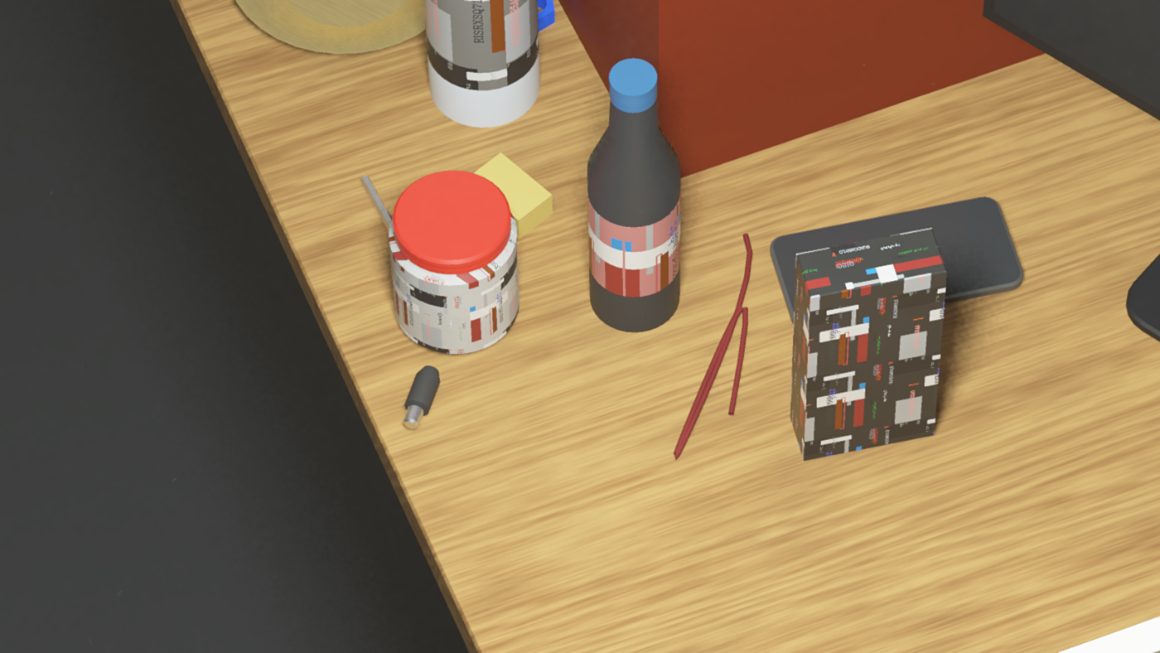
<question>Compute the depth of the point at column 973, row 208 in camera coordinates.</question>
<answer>Around 327 cm.</answer>
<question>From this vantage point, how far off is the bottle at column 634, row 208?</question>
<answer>Around 311 cm.</answer>
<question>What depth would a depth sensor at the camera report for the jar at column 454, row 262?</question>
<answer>Looks like 313 cm.</answer>
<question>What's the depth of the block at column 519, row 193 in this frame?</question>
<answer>Roughly 326 cm.</answer>
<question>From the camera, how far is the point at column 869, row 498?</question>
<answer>314 cm, roughly.</answer>
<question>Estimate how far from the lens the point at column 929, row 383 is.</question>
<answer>Approximately 312 cm.</answer>
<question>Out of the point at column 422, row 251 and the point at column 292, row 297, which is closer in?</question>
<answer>The point at column 422, row 251, by the look of it.</answer>
